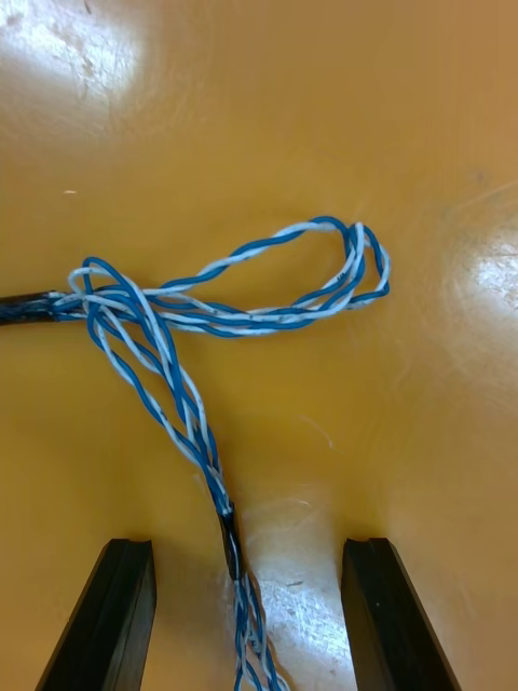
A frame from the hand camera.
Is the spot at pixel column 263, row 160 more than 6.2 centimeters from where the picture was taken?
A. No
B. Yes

B

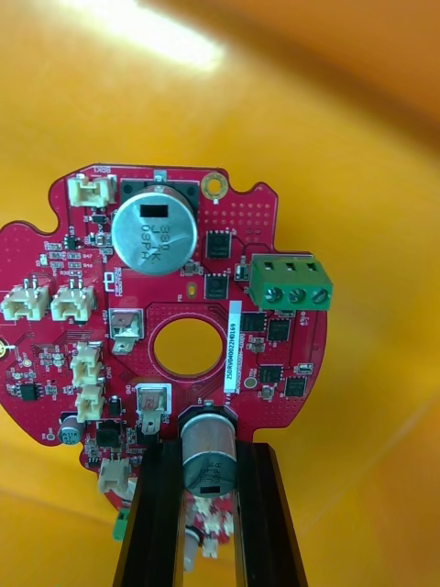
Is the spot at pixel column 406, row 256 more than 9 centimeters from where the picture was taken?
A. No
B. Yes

B

